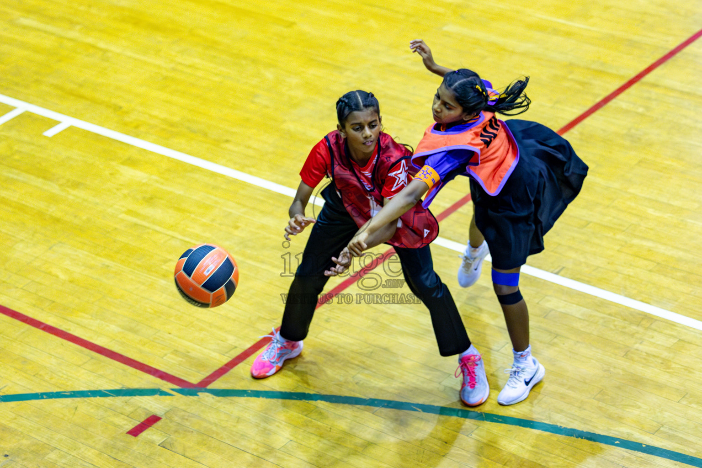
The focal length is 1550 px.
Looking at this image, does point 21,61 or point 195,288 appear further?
point 21,61

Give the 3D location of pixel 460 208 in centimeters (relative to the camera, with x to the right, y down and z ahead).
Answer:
(83, -20, 1178)

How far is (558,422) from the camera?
27.2ft

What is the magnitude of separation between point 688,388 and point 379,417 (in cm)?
174

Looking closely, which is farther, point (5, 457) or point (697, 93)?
point (697, 93)

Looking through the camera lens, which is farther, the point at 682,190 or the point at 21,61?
the point at 21,61

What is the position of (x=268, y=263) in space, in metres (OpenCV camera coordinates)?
(-0.57, 0.20, 10.70)

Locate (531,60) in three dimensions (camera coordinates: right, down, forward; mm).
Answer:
(1803, -1739, 15539)

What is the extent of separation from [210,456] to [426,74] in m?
7.93

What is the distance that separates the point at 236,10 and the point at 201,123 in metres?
4.36

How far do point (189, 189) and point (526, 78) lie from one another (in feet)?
15.4

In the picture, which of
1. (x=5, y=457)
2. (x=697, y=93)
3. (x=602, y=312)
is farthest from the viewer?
(x=697, y=93)

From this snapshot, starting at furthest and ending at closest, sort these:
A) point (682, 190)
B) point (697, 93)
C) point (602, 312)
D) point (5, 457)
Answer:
1. point (697, 93)
2. point (682, 190)
3. point (602, 312)
4. point (5, 457)

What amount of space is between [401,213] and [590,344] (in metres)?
2.37

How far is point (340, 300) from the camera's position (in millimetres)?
10094

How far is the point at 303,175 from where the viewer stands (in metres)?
7.94

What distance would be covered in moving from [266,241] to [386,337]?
6.25 feet

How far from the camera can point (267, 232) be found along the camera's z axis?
1130 cm

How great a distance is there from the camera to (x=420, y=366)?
9.10 meters

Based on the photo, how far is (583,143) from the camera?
13047 millimetres

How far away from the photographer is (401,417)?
845 centimetres

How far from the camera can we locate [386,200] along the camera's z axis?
7.61 m

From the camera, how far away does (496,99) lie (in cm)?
784
